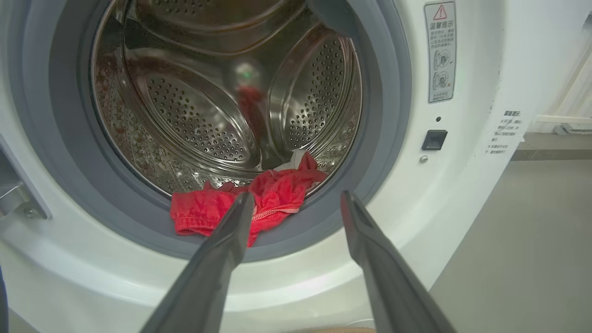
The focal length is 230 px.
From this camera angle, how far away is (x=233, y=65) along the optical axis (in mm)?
481

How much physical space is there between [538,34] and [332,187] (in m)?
0.239

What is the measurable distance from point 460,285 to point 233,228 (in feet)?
2.363

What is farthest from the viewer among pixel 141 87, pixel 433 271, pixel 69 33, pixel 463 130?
pixel 141 87

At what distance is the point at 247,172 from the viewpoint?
0.588 m

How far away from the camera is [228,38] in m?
0.446

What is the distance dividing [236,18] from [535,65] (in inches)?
17.62

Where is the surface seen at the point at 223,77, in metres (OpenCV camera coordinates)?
(-0.158, -0.184, 0.494)

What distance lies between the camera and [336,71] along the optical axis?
0.514 metres

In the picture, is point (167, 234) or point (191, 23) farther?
point (191, 23)

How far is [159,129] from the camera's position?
0.508 metres

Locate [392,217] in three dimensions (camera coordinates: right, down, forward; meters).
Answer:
(0.119, 0.069, 0.278)

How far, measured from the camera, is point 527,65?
0.181 m

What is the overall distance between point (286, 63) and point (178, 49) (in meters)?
0.221

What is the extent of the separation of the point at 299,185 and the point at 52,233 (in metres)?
0.286

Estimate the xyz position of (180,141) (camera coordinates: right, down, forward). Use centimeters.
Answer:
(-27.4, -4.6, 53.6)

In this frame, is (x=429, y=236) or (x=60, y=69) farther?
(x=429, y=236)

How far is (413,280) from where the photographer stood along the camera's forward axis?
0.060 meters

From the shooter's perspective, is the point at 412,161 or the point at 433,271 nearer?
the point at 412,161

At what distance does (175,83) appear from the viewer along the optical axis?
1.575 feet

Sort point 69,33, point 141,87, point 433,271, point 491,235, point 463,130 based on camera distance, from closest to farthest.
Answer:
1. point 69,33
2. point 463,130
3. point 433,271
4. point 141,87
5. point 491,235

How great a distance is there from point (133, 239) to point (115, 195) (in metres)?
0.050

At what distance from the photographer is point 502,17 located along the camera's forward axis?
0.524ft
